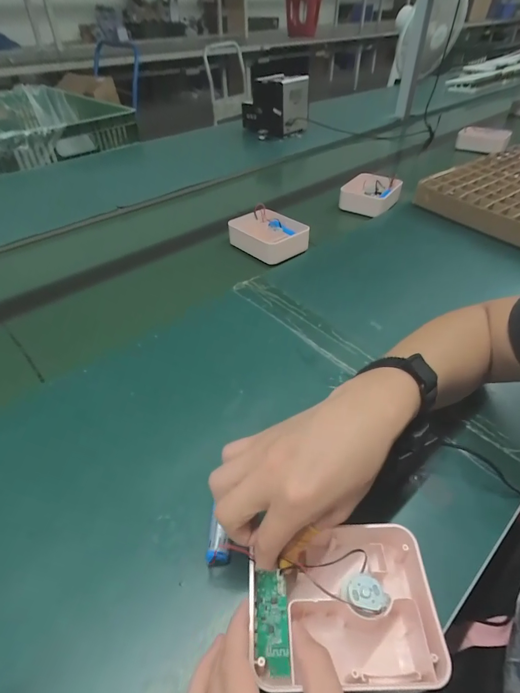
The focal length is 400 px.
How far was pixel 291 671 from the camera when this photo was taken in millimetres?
251

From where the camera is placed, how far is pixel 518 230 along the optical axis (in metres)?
0.670

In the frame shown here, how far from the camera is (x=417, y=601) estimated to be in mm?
283

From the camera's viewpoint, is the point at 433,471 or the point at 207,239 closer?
the point at 433,471

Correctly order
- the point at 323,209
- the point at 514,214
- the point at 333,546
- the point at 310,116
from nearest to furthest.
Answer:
the point at 333,546 < the point at 514,214 < the point at 323,209 < the point at 310,116

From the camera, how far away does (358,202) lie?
80.0 cm

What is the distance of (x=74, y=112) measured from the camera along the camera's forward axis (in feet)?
4.718

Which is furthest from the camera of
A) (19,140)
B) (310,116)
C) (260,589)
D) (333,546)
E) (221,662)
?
(310,116)

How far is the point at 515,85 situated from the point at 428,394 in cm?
223.5

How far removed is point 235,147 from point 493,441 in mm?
1136

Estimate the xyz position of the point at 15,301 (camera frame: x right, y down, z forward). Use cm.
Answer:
(-36.5, -6.7, 59.1)

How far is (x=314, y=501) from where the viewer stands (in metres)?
0.251

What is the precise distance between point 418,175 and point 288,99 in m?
0.440

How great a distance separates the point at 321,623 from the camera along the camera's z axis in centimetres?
29.5

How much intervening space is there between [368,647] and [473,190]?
0.791 m

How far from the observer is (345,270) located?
0.699 meters

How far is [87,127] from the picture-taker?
118.7cm

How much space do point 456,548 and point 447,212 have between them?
0.611 m

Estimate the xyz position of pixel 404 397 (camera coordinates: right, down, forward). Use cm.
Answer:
(11.0, 3.9, 30.2)

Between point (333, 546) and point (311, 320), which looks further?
point (311, 320)

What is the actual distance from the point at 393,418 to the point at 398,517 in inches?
5.47

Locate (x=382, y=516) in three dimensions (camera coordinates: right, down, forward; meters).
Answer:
(0.115, 0.159, 0.370)

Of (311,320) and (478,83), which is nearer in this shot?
(311,320)
